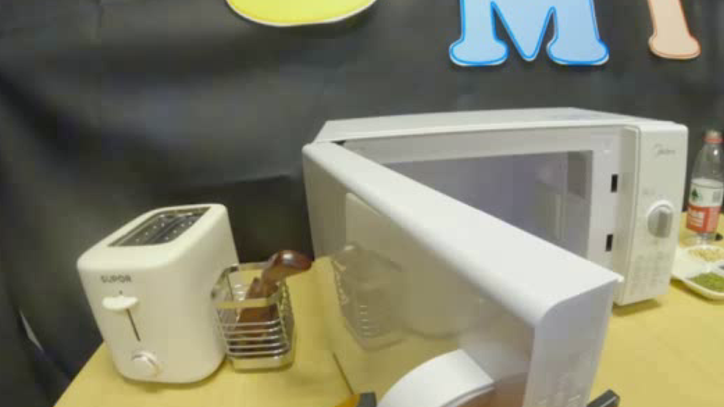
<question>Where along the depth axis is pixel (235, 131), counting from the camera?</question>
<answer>0.762 m</answer>
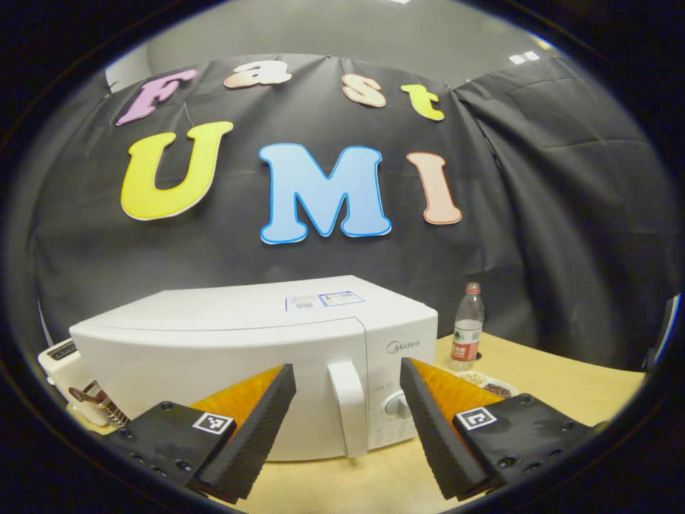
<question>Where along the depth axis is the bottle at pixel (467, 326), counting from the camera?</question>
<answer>0.412 m</answer>
